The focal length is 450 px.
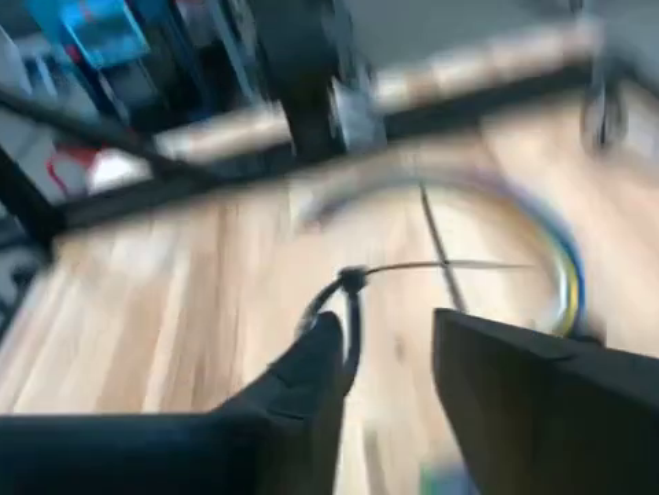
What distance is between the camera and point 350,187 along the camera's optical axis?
0.496 m

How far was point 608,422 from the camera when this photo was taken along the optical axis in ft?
0.170

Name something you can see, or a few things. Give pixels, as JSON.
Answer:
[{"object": "thin black zip tie", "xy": [352, 283]}, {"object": "curved band", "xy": [566, 268]}]

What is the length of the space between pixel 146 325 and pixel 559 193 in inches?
16.25

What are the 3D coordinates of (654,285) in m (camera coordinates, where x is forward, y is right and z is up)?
(0.320, 0.242, -0.028)

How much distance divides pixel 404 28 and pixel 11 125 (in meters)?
2.708

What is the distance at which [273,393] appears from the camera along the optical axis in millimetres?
65

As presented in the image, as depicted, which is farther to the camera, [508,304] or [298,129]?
[298,129]

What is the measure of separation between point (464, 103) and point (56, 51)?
2.279 m

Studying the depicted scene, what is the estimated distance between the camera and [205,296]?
0.437 m

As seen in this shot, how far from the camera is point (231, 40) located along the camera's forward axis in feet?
7.696

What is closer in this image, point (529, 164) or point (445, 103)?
point (529, 164)

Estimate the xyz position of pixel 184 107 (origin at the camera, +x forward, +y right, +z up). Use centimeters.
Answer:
(248.0, -79.8, 77.0)

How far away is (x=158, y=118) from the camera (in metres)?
2.423

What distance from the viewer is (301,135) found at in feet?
1.701

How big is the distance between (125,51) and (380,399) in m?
2.287

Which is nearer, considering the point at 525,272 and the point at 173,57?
the point at 525,272

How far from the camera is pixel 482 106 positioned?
51.8 centimetres
